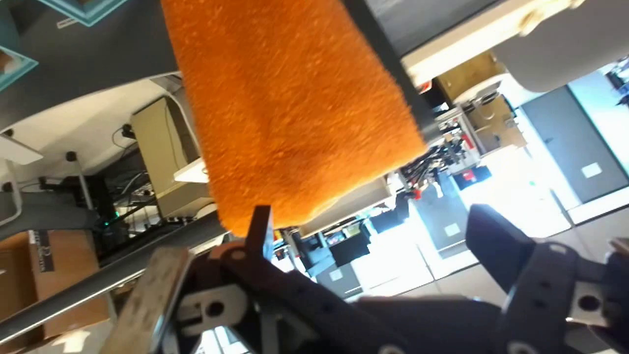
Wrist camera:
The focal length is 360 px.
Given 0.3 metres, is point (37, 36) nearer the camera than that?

No

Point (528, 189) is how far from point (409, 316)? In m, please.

5.46 metres

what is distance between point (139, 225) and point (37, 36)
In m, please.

2.25 metres

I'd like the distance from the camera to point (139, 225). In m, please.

2.60 metres

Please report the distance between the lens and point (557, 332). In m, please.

0.07 metres

